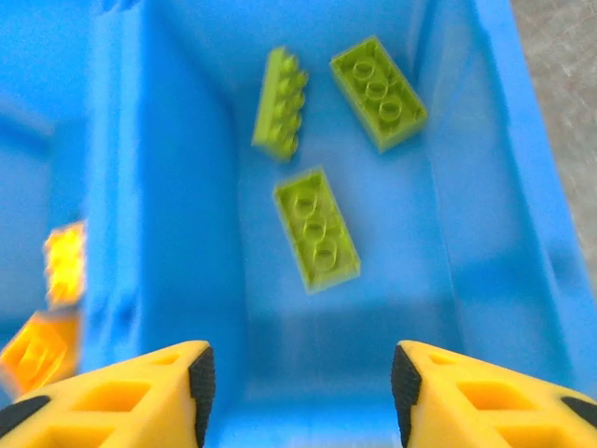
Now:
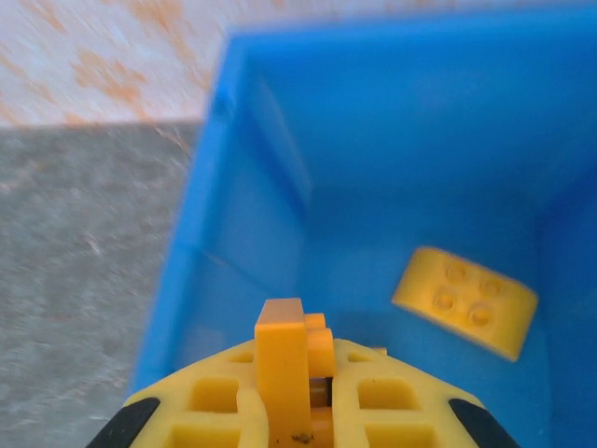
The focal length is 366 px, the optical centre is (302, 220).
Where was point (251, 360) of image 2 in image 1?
on the gripper
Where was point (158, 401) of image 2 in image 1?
on the gripper
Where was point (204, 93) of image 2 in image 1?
out of view
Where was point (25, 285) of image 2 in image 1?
out of view
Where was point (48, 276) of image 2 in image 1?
out of view
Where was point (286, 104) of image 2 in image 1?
out of view
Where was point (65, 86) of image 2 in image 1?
out of view
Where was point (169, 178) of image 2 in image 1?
out of view
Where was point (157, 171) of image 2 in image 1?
out of view
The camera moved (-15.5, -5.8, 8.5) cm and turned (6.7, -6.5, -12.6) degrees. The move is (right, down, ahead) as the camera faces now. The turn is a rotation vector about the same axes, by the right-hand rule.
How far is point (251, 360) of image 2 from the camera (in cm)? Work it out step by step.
Match in image 1: it moves with the camera, so can't triangulate
Depth ≈ 7.9 cm
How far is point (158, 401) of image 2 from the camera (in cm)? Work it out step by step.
Match in image 1: it moves with the camera, so can't triangulate
Depth ≈ 6.2 cm
